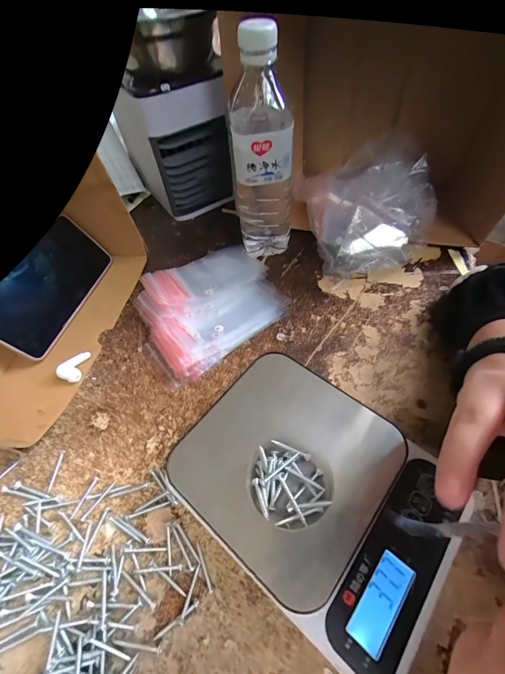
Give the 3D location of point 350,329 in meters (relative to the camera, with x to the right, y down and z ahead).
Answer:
(0.106, -0.008, 0.331)

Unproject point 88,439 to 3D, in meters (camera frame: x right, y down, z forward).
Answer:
(-0.151, 0.094, 0.282)

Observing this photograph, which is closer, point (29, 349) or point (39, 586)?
point (39, 586)

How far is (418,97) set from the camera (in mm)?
309

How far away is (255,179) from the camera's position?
0.319m

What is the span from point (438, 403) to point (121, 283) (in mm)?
381

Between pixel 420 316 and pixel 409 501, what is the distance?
0.195 metres

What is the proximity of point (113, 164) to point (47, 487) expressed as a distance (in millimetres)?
431

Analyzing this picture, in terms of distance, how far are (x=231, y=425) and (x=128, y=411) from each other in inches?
4.41

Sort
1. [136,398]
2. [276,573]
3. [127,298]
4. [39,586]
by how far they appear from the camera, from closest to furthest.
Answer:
[276,573] → [39,586] → [136,398] → [127,298]

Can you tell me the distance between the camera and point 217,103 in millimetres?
369

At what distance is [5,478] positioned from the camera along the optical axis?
26.7 centimetres

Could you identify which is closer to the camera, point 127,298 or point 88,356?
point 88,356

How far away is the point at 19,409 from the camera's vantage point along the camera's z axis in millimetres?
296

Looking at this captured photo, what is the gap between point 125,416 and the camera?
0.960 ft

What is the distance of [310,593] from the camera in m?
0.186

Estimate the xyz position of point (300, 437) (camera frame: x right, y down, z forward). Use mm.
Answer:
(39, 81, 249)

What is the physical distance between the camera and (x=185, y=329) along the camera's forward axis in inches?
12.70

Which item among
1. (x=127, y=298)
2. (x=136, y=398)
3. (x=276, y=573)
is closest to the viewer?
(x=276, y=573)

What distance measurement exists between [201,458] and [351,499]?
0.376 ft

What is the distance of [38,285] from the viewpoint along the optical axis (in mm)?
338

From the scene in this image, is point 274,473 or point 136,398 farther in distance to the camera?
point 136,398

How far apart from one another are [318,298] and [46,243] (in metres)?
0.318
